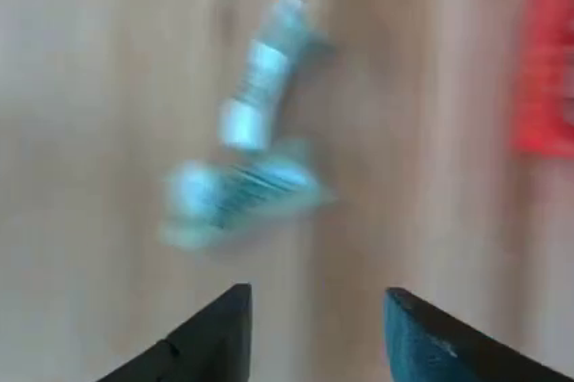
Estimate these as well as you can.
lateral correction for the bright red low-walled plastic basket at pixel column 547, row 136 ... right
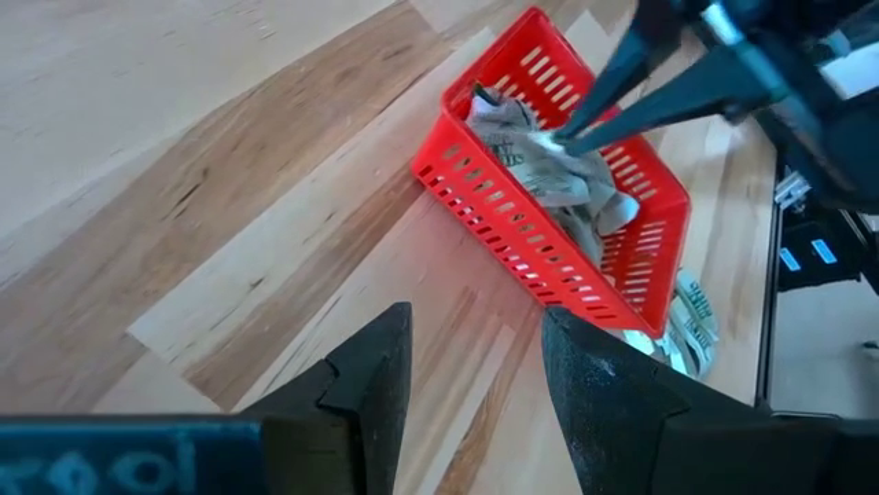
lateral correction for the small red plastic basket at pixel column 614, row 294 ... right
